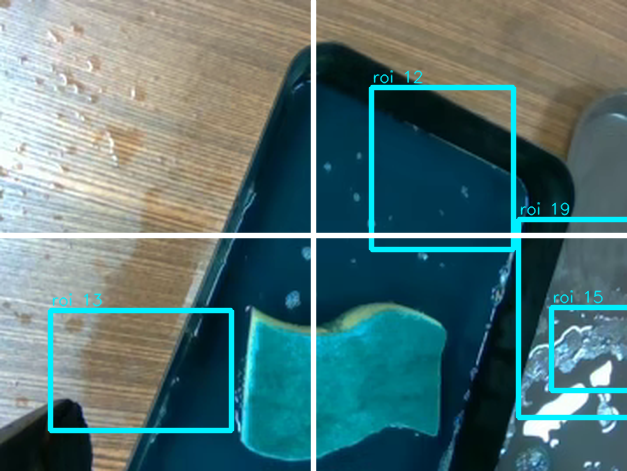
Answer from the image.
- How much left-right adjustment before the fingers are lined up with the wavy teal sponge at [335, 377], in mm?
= left: 19
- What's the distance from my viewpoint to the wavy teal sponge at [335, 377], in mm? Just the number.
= 294
